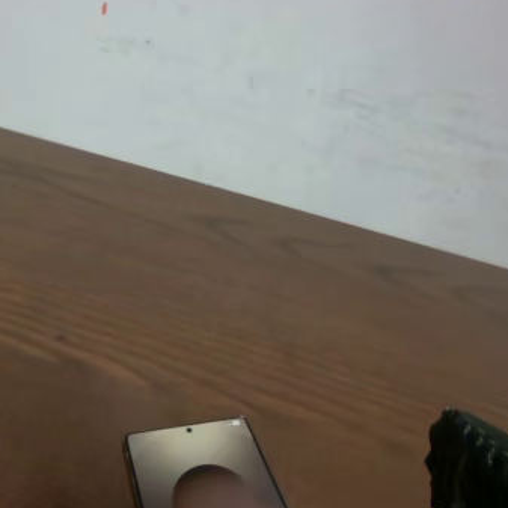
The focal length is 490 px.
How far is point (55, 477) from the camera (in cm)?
25.5
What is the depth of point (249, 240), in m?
0.53
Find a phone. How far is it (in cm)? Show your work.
Pixel: (202, 483)
Opposite edges: (134, 495), (271, 475)
Apparent size = √((271 − 134)² + (495 − 475)²) = 138 px
Real size ≈ 7.7 cm
Depth = focal length × real size ÷ apparent size = 490 × 7.7 ÷ 138 = 27.3 cm
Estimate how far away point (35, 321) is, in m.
0.35
